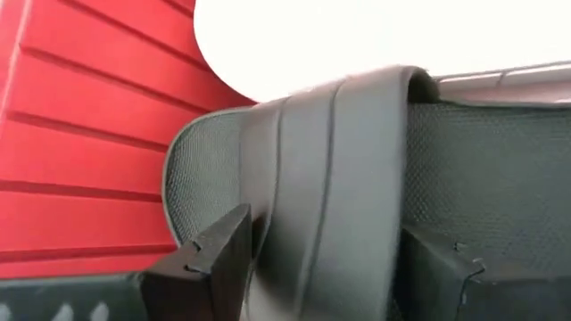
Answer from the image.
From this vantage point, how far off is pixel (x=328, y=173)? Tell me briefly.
Looks like 3.6 inches.

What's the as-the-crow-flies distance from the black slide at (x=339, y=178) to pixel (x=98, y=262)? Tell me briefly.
About 5.8 inches, straight-line.

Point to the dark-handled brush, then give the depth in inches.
I'd need a view that shows the dark-handled brush, and this one doesn't.

